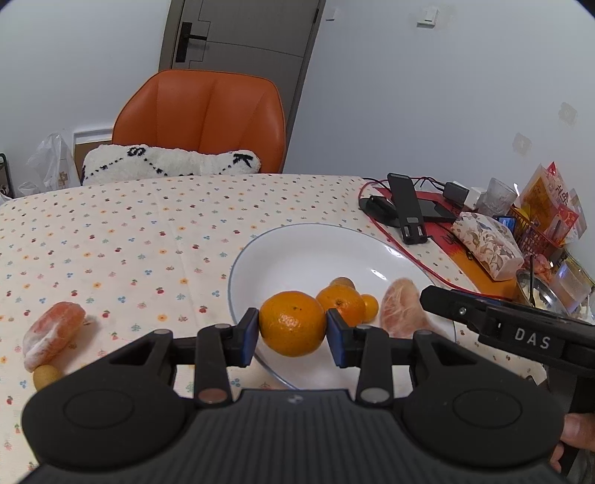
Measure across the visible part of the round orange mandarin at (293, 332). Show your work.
Actual span ≈ 3.6 cm
Edges: (293, 291), (293, 357)
Span in the image = 357 - 291 = 66 px
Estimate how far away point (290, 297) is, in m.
0.150
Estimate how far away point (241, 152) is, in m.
0.642
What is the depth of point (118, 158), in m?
0.557
